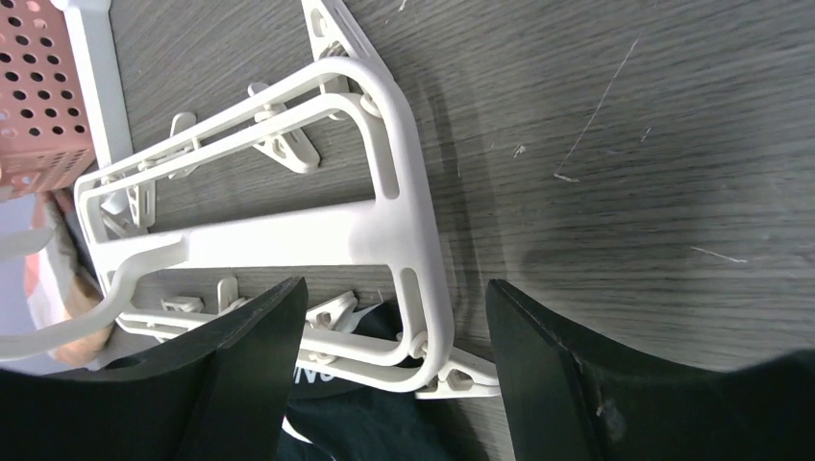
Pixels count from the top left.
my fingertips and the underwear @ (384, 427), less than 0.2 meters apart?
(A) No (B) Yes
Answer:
B
